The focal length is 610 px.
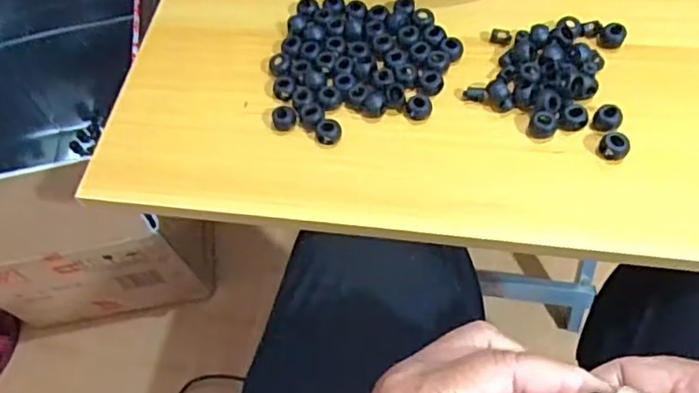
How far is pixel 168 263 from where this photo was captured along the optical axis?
802 mm

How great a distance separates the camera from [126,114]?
457mm

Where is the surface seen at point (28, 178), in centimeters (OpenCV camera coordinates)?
(-33.6, -1.9, 63.6)

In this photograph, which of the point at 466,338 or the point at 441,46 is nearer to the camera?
the point at 466,338

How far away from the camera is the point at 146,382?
0.88 metres

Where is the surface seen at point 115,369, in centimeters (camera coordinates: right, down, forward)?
(-34.6, 25.6, 89.6)

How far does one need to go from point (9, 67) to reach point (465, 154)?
2.864 feet

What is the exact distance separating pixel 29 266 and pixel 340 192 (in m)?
0.54

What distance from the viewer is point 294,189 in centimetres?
41.0

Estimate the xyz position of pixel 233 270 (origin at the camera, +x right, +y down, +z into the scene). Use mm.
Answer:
(-179, 114, 938)

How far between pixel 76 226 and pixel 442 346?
55.8 cm

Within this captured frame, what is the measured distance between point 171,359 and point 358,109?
0.61m

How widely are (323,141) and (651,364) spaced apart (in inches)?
9.59

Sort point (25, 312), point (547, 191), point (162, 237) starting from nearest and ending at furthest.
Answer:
1. point (547, 191)
2. point (162, 237)
3. point (25, 312)

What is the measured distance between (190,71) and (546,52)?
26.5 centimetres

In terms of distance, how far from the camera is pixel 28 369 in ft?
2.99

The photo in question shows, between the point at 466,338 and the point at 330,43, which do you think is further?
the point at 330,43

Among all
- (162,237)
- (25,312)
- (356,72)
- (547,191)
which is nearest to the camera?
(547,191)

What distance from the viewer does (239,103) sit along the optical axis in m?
0.45

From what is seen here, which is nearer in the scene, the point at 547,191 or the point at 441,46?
the point at 547,191

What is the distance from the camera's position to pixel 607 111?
15.45 inches

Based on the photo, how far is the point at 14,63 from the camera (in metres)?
1.00

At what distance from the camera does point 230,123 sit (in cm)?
44.4
